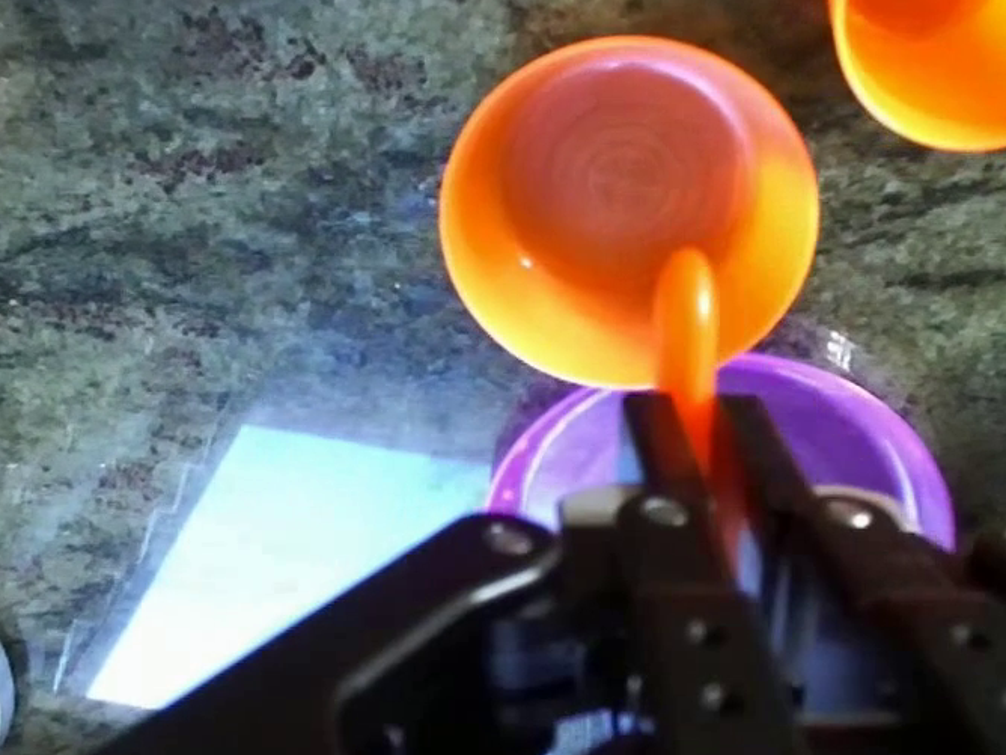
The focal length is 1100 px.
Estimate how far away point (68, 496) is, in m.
0.489
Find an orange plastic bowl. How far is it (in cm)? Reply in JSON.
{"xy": [630, 151], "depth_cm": 38.5}
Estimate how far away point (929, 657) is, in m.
0.094
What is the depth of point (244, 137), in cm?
40.3
